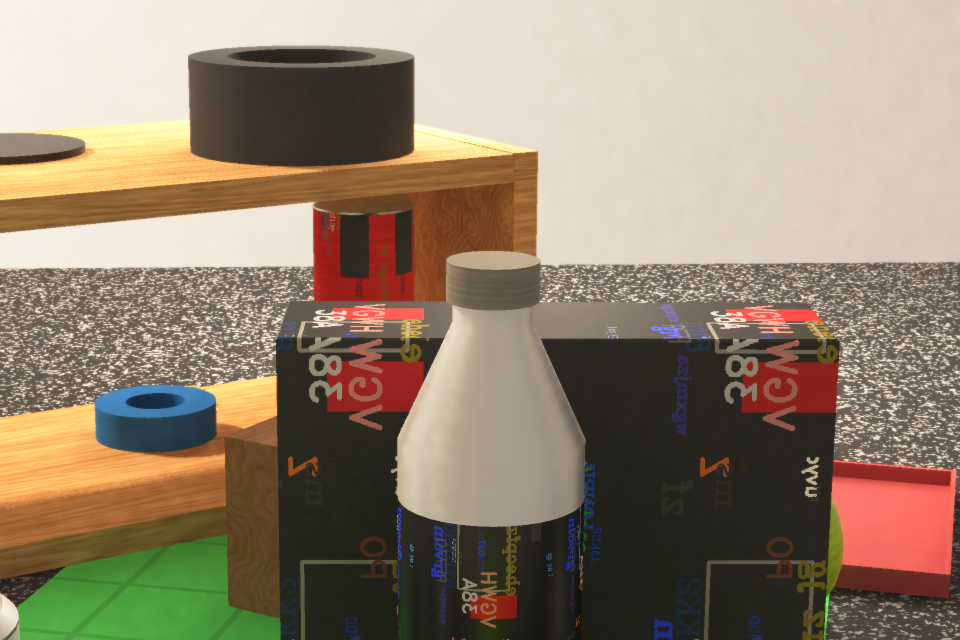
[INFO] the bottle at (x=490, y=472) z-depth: 59.8cm
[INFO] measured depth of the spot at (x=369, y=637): 70.0cm
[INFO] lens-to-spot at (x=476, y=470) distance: 59.8cm
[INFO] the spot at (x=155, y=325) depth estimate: 136.0cm
